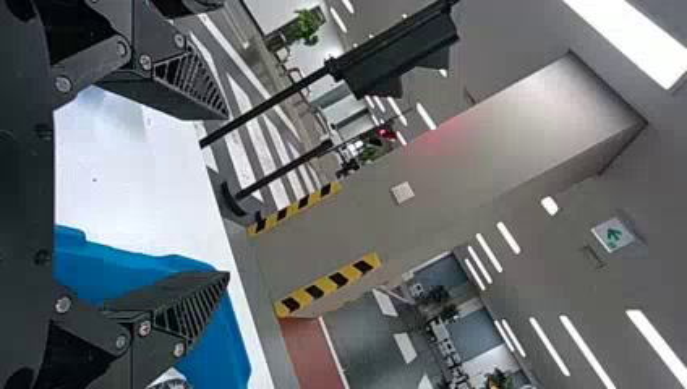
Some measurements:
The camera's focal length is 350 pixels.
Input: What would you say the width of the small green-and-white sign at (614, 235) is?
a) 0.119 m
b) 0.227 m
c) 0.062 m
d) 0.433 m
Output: b
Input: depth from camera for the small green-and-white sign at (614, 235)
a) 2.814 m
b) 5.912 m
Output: a
